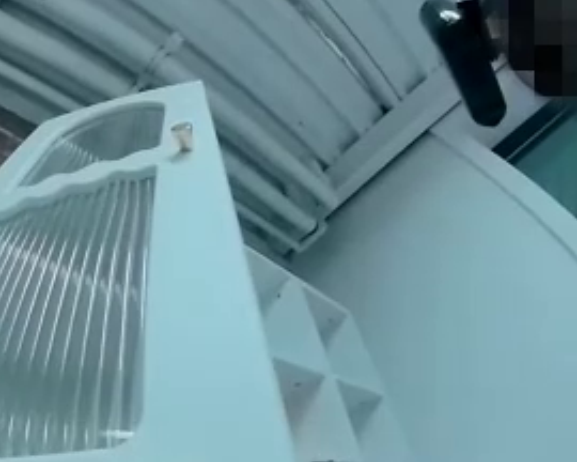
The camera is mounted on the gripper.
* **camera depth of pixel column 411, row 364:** 44.0 inches.
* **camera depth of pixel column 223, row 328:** 4.8 inches.
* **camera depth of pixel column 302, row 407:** 24.8 inches.
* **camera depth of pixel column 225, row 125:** 47.8 inches.
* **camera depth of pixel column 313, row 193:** 59.1 inches.
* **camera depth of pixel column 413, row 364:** 43.7 inches.
